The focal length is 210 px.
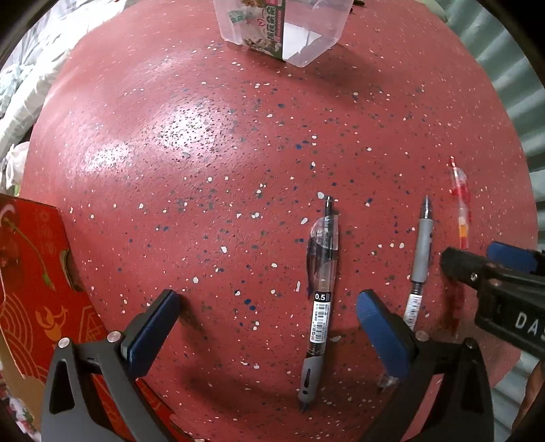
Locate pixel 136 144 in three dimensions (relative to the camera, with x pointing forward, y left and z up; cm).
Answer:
(12.1, 9.6, 6.4)

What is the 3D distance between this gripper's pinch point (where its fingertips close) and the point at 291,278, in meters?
0.02

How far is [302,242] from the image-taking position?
0.379 ft

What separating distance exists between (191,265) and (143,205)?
5.2 centimetres

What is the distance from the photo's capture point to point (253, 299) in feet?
0.38

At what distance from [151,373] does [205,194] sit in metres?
0.14

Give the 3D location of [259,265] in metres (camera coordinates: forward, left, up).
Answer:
(0.115, 0.005, -0.018)

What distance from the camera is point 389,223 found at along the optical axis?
0.12 m

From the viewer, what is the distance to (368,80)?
0.12 metres

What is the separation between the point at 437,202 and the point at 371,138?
6.9 cm

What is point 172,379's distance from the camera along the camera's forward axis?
0.11 metres

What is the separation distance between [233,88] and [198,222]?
3.84 inches

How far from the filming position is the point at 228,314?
11.4 cm

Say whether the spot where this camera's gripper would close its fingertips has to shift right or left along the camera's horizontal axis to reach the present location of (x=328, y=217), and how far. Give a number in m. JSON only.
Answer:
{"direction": "right", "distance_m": 0.034}

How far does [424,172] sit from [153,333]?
19.6 centimetres

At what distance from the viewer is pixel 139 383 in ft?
0.35

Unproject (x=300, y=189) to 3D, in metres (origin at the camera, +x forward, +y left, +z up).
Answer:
(0.117, -0.018, 0.025)

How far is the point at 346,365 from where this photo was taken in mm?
111

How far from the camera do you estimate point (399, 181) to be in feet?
0.38

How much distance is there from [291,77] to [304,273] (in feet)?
0.45

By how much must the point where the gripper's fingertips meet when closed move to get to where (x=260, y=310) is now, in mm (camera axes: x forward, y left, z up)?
(-16, 4, -10)

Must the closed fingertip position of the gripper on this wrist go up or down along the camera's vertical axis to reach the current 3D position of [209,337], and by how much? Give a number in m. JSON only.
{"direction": "down", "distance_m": 0.030}
